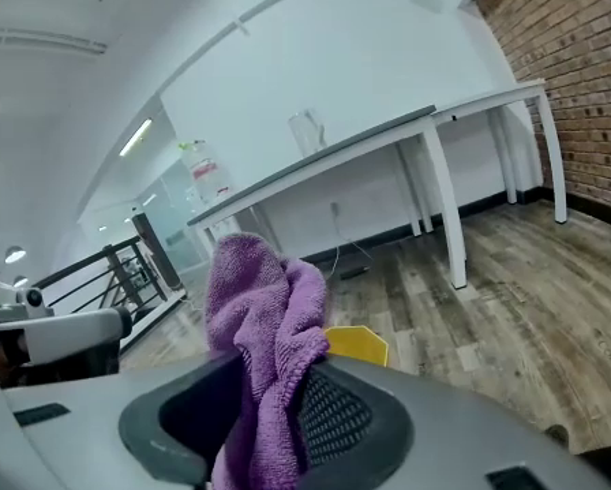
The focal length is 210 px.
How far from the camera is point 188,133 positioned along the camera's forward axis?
1524 millimetres

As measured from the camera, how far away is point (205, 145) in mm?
1382

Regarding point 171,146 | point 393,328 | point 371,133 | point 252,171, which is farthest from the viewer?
point 171,146

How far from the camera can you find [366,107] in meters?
1.25

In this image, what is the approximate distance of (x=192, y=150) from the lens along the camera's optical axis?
4.336 ft

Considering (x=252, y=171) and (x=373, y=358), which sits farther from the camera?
(x=252, y=171)

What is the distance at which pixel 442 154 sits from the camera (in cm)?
67.5

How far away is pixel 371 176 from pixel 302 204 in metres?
0.55

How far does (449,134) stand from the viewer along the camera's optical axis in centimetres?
119.7

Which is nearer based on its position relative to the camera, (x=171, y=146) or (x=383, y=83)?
(x=383, y=83)

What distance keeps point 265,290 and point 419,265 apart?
1242 millimetres

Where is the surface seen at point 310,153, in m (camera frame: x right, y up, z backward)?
(0.033, 0.466, -1.016)

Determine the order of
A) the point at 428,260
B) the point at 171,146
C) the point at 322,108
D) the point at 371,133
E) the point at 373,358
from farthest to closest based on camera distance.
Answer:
the point at 171,146 → the point at 322,108 → the point at 428,260 → the point at 371,133 → the point at 373,358

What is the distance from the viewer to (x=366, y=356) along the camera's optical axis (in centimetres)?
52.1

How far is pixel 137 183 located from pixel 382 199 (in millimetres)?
3736

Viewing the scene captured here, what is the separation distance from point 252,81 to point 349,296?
1.65 m

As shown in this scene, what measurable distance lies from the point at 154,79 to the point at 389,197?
7.732 feet

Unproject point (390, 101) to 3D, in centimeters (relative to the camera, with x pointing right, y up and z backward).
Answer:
(59.5, 94.4, -121.1)

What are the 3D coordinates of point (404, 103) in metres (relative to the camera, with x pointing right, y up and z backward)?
(0.685, 0.931, -1.195)

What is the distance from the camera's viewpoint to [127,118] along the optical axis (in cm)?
152.3

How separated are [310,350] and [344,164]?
1500 millimetres

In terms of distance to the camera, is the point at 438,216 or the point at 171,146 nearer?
the point at 438,216

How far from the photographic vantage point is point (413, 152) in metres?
1.29
